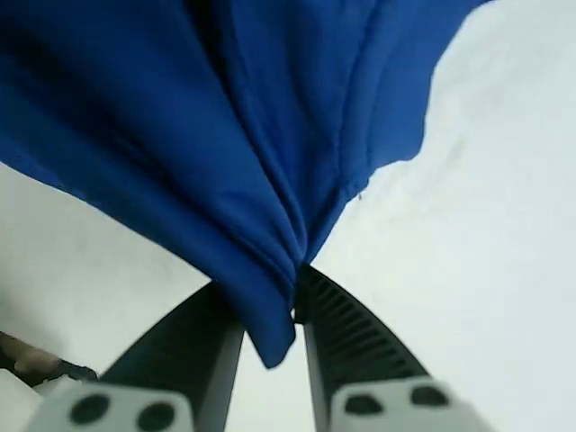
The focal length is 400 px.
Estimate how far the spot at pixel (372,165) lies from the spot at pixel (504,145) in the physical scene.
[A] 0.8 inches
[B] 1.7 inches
B
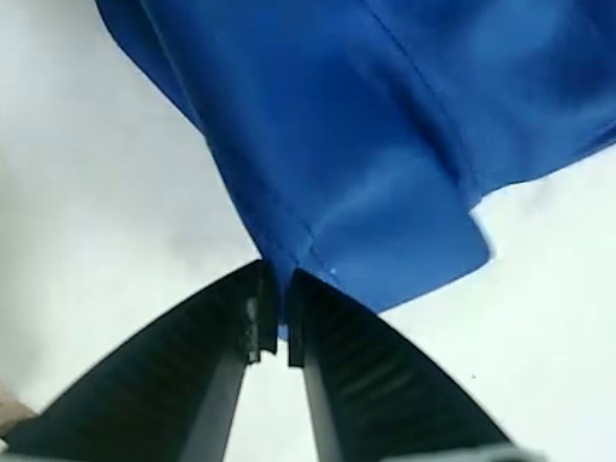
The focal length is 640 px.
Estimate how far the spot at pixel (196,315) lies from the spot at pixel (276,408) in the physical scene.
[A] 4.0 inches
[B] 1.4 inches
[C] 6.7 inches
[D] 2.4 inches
A
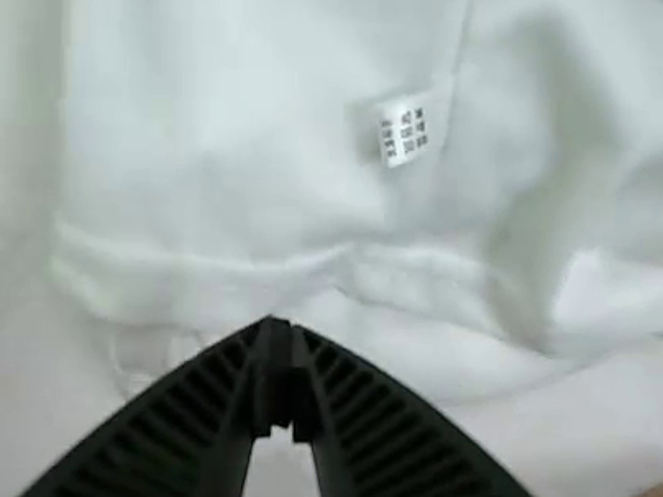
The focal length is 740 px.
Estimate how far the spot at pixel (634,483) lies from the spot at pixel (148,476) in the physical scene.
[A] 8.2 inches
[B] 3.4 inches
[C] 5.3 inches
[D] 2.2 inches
A
